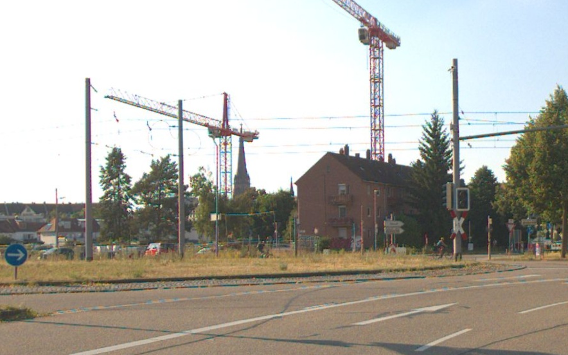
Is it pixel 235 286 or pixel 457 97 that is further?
pixel 457 97

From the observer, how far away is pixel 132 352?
13.8 metres

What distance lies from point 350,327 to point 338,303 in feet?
17.8

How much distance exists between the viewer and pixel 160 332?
16529 millimetres

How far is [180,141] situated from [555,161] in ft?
98.6

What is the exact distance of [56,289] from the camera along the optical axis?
2742 centimetres

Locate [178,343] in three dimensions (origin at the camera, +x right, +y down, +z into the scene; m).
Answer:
(-1.49, 2.24, 14.84)

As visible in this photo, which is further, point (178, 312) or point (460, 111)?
point (460, 111)

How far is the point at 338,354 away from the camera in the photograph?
1316cm

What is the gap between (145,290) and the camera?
27244mm

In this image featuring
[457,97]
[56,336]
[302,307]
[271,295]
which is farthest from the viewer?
[457,97]

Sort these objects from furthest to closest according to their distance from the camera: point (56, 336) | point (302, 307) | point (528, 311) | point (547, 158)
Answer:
1. point (547, 158)
2. point (302, 307)
3. point (528, 311)
4. point (56, 336)

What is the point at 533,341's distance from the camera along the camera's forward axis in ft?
46.9

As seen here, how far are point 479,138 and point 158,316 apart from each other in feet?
95.5

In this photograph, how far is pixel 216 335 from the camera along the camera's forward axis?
52.4 feet

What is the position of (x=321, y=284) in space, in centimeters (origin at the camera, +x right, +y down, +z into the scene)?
(106, 286, 2919)

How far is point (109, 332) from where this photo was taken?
16.5 metres

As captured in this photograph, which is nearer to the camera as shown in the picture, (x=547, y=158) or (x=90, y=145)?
(x=90, y=145)

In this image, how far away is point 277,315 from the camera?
19.3 meters

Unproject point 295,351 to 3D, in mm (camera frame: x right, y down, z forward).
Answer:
(156, 2163, 13518)

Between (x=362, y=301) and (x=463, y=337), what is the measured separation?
7358 mm

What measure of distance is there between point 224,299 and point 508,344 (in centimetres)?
1034

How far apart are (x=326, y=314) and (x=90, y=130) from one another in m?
34.2
